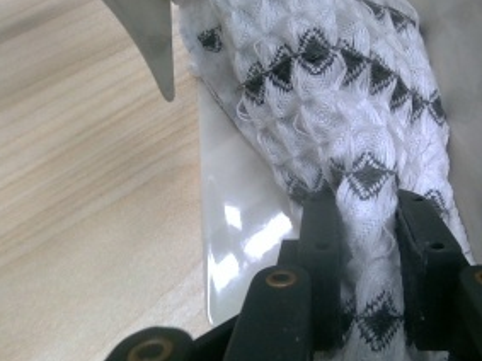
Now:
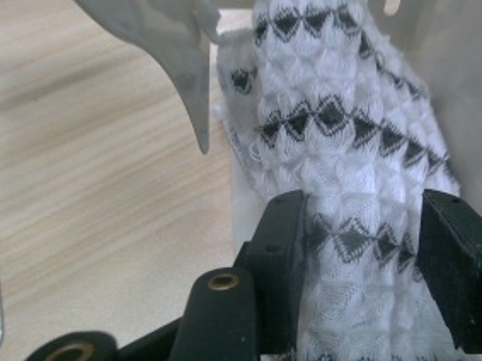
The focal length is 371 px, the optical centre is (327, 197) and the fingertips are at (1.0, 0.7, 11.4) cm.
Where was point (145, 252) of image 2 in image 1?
[122, 214]
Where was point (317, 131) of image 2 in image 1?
[304, 74]
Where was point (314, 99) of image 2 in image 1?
[293, 40]
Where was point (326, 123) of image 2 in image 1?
[311, 62]
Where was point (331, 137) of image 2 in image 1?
[320, 75]
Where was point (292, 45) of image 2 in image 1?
out of view
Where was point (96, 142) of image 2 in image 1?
[57, 98]
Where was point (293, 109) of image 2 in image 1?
[274, 57]
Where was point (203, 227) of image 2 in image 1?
[182, 184]
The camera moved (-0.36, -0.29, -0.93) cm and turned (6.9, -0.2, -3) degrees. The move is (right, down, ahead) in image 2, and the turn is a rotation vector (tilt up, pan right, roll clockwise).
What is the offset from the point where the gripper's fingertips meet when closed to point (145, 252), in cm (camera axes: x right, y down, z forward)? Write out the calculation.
Same point in image 1: (122, 214)
Lens distortion: small
Corrected for the turn = (122, 214) rotated by (-6.9, 0.2, 3) degrees = (120, 248)
Shift in x = 120 - 145 = -25 px
Pixels from centre = 120 - 327 = -207 px
Depth = (focal length * move right - pixels from centre * move ahead) / shift = (371 * (-0.36) - (-207) * (-0.93)) / (-25) = (-133.56 - 192.51) / (-25) = -326.07 / (-25) = 13.0 cm
Right of the camera = (x - centre x) * depth / focal length = (145 - 327) * 13.0 / 371 = -6.4 cm
Down from the camera = (y - centre y) * depth / focal length = (252 - 197) * 13.0 / 371 = 1.9 cm
From the fingertips = (right, down, depth) - fingertips = (-6.4, 1.9, 13.0) - (1.0, 0.7, 11.4) = (-7.4, 1.2, 1.6) cm
Between the fingers? no
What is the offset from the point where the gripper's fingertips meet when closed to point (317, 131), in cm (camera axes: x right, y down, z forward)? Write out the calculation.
Same point in image 1: (304, 74)
Lens distortion: small, but the point shifts too little to triangulate reliably
Depth: about 11.9 cm
Right of the camera = (x - centre x) * depth / focal length = (317 - 327) * 11.9 / 371 = -0.3 cm
Down from the camera = (y - centre y) * depth / focal length = (131 - 197) * 11.9 / 371 = -2.1 cm
From the fingertips = (right, down, depth) - fingertips = (-0.3, -2.1, 11.9) - (1.0, 0.7, 11.4) = (-1.3, -2.8, 0.5) cm
Between the fingers? no
